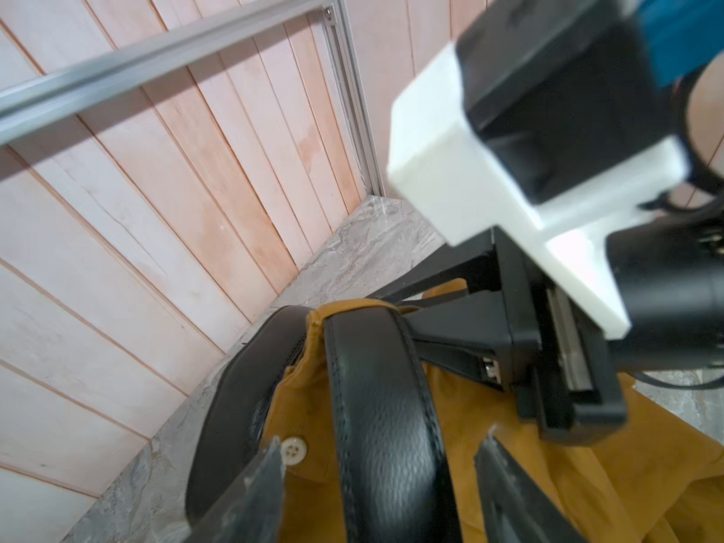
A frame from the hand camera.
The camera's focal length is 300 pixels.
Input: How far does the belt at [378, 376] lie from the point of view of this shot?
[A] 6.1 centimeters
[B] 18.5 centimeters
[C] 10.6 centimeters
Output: C
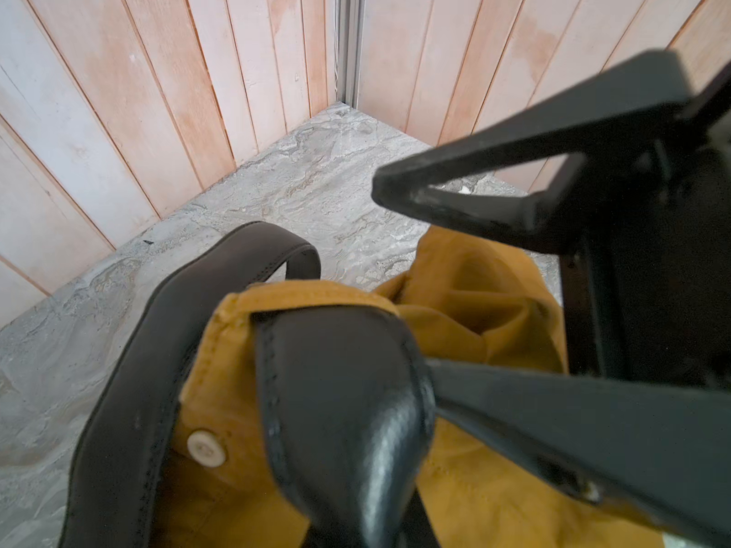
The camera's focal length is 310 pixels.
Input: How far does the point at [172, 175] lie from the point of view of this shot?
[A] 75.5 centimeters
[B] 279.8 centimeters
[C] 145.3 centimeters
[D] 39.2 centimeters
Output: D
